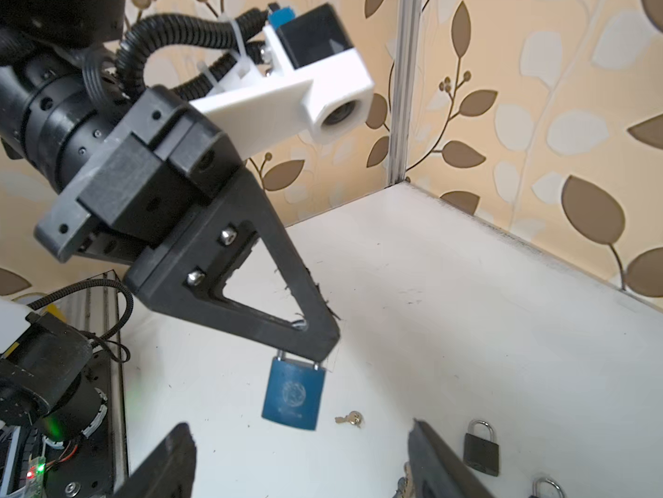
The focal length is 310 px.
Where in the image can you see the blue lock?
Answer:
x=294, y=395
